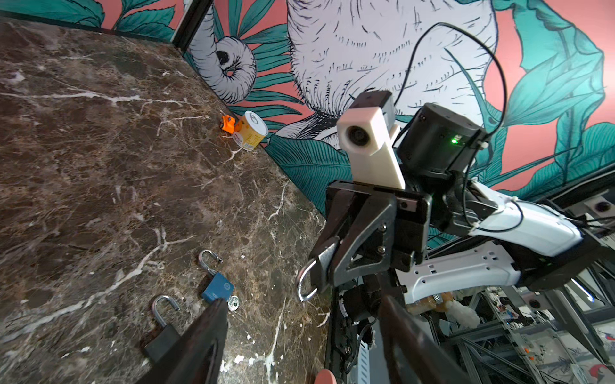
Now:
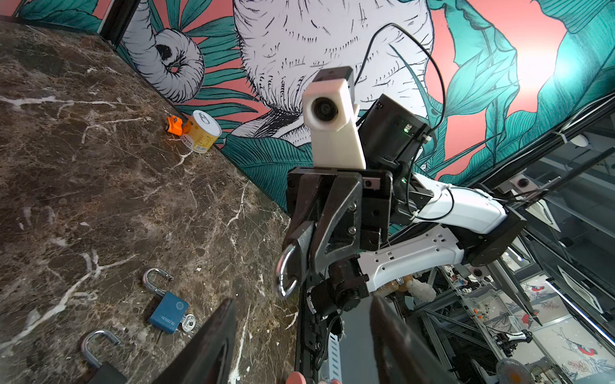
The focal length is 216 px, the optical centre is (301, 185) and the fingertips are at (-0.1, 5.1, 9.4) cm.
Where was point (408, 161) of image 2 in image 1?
[462, 169]
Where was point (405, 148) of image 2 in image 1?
[457, 157]
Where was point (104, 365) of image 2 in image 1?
[168, 326]
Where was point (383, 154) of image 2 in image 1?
[430, 167]
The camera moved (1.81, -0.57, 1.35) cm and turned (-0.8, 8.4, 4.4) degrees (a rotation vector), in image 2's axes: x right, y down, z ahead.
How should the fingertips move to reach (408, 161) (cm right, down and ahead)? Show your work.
Same point in image 1: (462, 169)
Lens distortion: small
With the camera's turn undone = (462, 169) rotated by (0.8, -8.4, -4.4) degrees = (416, 157)
Parallax in x = 416 - 408 = 8 px, too small to triangulate
Depth by eye ≈ 25.4 cm
Right of the camera = (x - centre x) · depth / focal length = (408 - 301) · 25.4 / 216 = 12.6 cm
Down from the camera = (y - centre y) · depth / focal length = (161 - 185) · 25.4 / 216 = -2.8 cm
Offset = (right, down, depth) - fingertips = (12.6, -2.8, 25.4) - (-0.1, 5.1, 9.4) = (12.7, -7.9, 16.0) cm
Between the fingers? no
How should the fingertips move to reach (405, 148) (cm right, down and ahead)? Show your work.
Same point in image 1: (457, 157)
Lens distortion: small
With the camera's turn undone = (457, 157) rotated by (0.8, -8.4, -4.4) degrees = (411, 147)
Parallax in x = 411 - 405 = 6 px, too small to triangulate
Depth by eye ≈ 24.1 cm
Right of the camera ≈ 11.6 cm
Down from the camera ≈ -3.8 cm
Offset = (right, down, depth) - fingertips = (11.6, -3.8, 24.1) - (-0.1, 5.1, 9.4) = (11.7, -8.9, 14.7) cm
Between the fingers? no
